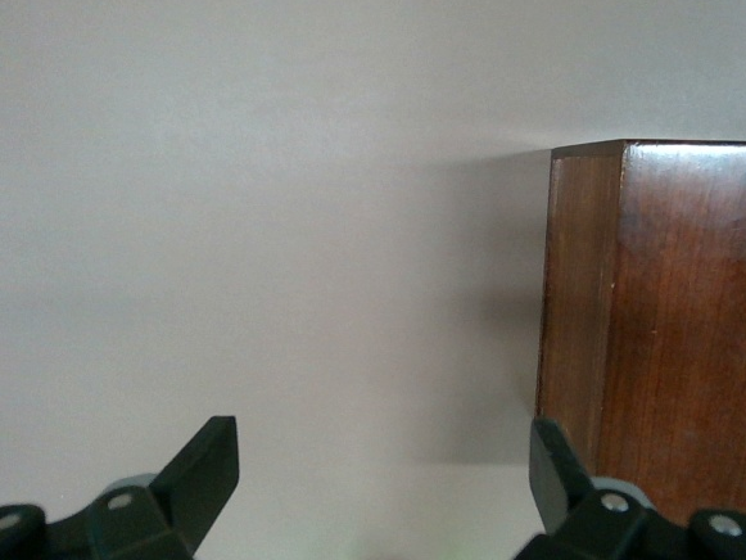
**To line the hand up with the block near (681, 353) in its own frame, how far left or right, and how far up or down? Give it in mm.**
Right by 228mm / down by 38mm.

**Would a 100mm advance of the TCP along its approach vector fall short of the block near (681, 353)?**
Yes.

